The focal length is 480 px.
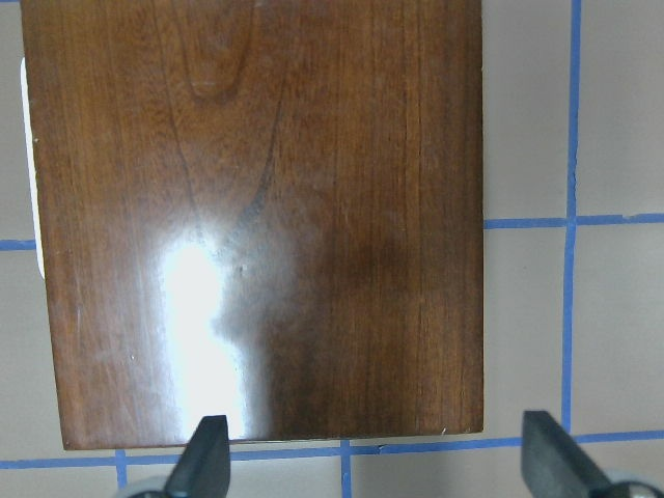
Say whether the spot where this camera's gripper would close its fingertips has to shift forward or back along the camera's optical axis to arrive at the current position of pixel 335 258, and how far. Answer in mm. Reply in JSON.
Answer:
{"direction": "forward", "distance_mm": 124}

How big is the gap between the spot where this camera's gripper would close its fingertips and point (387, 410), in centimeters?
14.1

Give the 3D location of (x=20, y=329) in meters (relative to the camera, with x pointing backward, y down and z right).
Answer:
(-0.502, 0.082, -0.329)

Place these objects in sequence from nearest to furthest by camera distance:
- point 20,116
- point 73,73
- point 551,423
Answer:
point 551,423 → point 73,73 → point 20,116

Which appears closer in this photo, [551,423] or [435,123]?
[551,423]

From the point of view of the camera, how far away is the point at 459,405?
0.29 metres

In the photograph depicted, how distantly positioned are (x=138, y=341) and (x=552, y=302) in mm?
414

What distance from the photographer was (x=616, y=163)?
49.7cm

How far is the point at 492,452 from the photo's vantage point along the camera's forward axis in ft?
1.73

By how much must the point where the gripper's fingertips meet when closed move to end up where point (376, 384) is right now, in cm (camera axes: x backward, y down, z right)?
(-13.2, 2.4, 1.3)

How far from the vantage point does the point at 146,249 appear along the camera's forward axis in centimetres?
28.0

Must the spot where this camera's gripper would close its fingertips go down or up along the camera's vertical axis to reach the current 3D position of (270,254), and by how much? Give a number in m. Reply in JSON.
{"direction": "up", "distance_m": 0.055}

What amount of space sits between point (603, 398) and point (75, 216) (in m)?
0.54

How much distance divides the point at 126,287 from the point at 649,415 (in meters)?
0.55

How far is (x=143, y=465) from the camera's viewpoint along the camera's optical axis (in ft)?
1.70

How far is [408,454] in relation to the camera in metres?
0.52

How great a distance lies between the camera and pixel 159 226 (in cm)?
27.9

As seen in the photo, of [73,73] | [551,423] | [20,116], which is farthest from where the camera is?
[20,116]

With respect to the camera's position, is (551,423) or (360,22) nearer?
(551,423)

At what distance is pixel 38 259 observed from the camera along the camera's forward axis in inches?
19.46

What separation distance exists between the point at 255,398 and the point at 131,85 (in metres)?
0.20

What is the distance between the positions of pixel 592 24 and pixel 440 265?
0.36m

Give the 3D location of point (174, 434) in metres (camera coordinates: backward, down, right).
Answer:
(-0.292, 0.111, -0.097)

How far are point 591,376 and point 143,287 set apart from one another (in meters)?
0.47

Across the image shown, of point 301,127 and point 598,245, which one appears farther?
point 598,245

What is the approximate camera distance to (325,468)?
522 millimetres

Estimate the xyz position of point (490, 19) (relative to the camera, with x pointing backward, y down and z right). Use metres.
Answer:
(-0.477, -0.230, 0.154)
